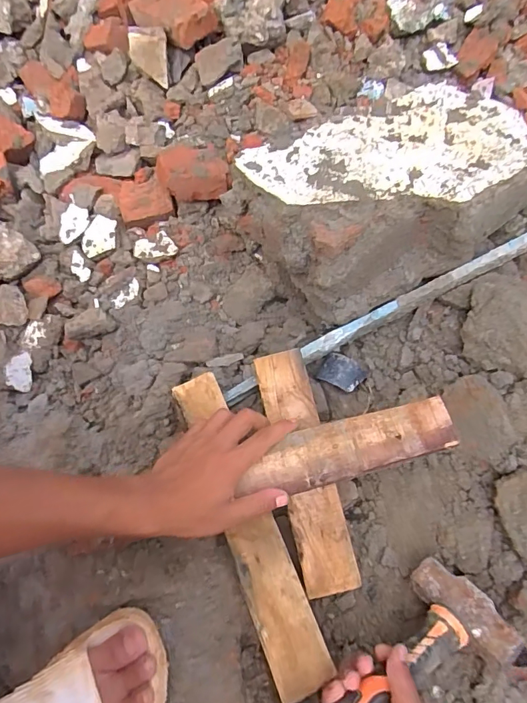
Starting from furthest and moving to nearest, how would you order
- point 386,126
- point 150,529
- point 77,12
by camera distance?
point 77,12
point 386,126
point 150,529

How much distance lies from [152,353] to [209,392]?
0.424ft

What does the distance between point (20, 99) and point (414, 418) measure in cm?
88.4

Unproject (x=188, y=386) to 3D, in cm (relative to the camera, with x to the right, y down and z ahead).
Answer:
(-8.9, 4.0, 53.5)

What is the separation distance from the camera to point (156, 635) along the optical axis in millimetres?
447

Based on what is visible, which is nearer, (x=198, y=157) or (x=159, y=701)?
(x=159, y=701)

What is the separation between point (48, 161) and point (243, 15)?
0.41 m

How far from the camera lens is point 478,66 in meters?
0.73

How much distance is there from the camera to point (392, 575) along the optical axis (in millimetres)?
496

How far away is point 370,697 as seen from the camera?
14.83 inches

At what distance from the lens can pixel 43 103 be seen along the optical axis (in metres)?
0.78

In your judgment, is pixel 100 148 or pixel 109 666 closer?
pixel 109 666

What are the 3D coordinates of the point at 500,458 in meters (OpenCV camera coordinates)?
(0.264, 0.119, 0.507)

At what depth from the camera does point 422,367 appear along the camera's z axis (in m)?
0.58

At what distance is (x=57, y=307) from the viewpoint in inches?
25.44

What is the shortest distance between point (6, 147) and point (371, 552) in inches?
32.90

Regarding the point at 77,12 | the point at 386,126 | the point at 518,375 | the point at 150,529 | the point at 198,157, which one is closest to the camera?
the point at 150,529

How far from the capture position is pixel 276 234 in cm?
55.0

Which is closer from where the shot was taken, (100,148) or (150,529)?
(150,529)

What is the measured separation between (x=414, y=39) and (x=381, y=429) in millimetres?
688

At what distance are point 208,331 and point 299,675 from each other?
39.9 centimetres

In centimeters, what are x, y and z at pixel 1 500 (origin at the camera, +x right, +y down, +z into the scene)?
(-18.7, 10.6, 32.7)

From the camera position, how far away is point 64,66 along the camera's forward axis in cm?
82.6
